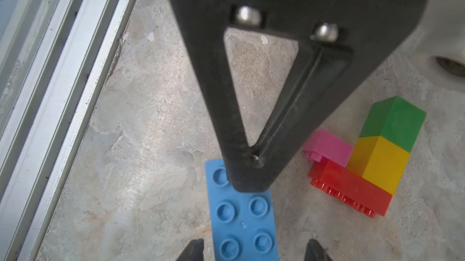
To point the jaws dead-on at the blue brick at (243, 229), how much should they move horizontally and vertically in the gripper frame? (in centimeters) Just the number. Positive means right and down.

-0.5, -0.6

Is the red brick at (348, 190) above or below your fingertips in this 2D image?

above

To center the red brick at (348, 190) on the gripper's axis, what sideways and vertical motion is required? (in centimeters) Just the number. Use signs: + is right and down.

8.1, 3.6

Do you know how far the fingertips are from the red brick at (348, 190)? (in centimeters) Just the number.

11.7

